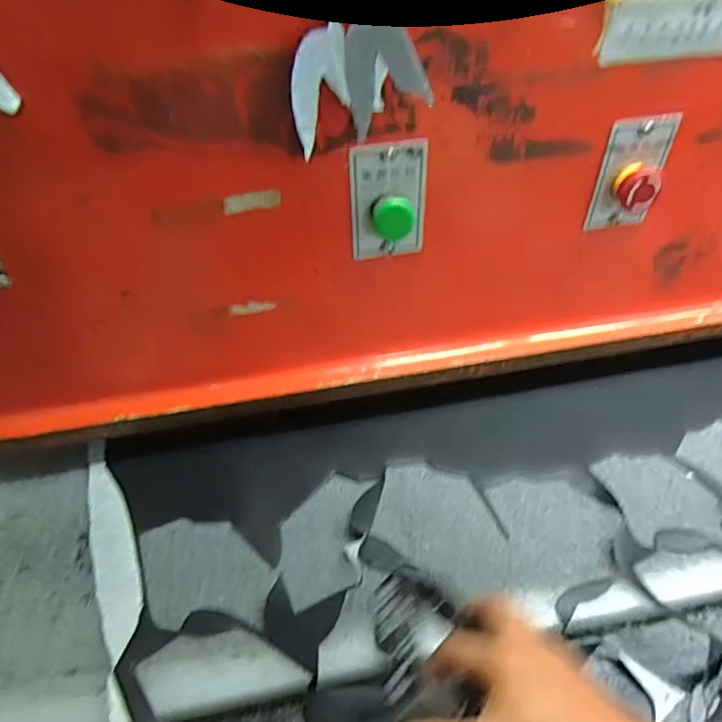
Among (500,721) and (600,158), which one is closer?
(500,721)

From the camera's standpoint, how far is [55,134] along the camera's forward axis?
13.92 inches

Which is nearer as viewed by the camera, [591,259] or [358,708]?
[358,708]

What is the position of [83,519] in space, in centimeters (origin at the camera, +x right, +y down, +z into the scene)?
(-26.0, 15.1, 49.4)

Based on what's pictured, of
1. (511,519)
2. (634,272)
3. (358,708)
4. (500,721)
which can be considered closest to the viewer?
(500,721)

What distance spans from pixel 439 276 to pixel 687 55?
24.0cm

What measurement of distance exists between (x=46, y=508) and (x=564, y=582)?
48.5 centimetres

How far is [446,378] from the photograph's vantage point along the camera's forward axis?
557 millimetres

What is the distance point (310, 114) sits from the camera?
1.182 feet

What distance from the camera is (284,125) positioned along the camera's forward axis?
1.243ft

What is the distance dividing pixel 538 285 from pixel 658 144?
14.8 centimetres

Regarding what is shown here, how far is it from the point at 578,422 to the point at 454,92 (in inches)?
16.29

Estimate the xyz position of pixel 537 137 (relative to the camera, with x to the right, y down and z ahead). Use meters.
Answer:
(0.138, -0.171, 0.425)

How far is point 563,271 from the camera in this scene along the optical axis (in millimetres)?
518

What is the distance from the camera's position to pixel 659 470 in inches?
20.47

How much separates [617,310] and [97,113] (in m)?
0.503

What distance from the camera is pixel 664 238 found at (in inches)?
20.45

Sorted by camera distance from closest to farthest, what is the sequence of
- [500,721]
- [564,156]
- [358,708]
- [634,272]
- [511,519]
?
[500,721] < [358,708] < [564,156] < [511,519] < [634,272]

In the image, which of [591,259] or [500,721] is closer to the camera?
[500,721]

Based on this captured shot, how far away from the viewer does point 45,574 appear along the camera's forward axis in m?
0.458

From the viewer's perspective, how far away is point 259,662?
0.402 m

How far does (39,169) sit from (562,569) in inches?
19.81

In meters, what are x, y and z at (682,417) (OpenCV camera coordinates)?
(0.376, 0.068, 0.601)
